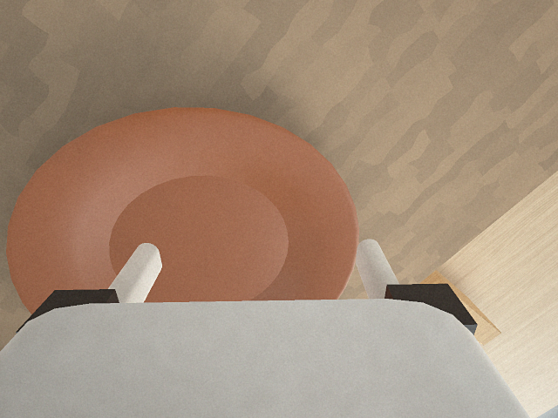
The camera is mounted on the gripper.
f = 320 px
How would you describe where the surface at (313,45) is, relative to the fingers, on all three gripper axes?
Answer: Right by 2.7 cm / up by 8.3 cm / forward by 6.7 cm
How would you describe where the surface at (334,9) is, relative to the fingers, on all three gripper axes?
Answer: Right by 3.6 cm / up by 9.9 cm / forward by 6.8 cm
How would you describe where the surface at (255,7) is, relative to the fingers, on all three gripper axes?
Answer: Left by 0.2 cm / up by 9.9 cm / forward by 5.9 cm
